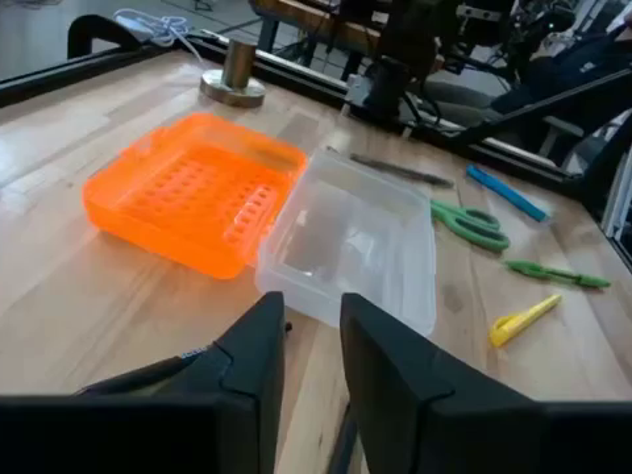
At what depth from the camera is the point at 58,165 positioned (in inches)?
13.92

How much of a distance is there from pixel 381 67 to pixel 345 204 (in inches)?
13.34

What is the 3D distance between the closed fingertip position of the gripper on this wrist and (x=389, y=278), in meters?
0.28

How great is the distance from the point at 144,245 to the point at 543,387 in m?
0.32

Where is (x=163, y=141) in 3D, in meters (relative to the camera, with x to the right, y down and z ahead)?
(-0.148, -0.093, 0.402)

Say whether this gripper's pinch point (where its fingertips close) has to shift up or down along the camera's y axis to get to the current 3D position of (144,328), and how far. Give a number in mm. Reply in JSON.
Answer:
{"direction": "down", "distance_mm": 37}

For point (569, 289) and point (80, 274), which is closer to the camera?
point (80, 274)

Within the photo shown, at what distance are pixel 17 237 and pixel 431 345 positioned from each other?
30.1 cm

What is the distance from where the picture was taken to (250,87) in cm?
62.7

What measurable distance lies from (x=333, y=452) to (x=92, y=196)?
236mm

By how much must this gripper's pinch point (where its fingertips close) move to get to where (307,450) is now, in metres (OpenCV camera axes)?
(-0.006, 0.096, 0.121)

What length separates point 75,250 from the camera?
0.934ft

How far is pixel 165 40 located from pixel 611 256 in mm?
708

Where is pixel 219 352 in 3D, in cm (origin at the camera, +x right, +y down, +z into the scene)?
(-1.7, 2.0, 7.1)

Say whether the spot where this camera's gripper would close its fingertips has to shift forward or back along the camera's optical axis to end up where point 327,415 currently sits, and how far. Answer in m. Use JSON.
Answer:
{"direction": "forward", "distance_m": 0.142}

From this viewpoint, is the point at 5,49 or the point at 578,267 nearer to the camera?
the point at 578,267

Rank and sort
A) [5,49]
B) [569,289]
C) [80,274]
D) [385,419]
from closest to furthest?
[385,419]
[80,274]
[569,289]
[5,49]

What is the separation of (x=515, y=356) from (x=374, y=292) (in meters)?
0.12

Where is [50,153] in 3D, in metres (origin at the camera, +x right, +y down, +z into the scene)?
(-0.239, -0.075, 0.364)

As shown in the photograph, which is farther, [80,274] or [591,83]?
[591,83]

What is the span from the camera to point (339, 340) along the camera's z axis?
0.993 ft

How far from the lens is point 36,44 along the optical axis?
261.2 cm

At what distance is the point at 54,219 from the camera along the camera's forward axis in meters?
0.30

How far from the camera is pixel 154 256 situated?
0.31 m

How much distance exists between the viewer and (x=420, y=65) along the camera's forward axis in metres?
0.67

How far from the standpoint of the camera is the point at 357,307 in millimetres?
97

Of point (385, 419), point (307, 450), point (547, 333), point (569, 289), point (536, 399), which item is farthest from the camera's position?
point (569, 289)
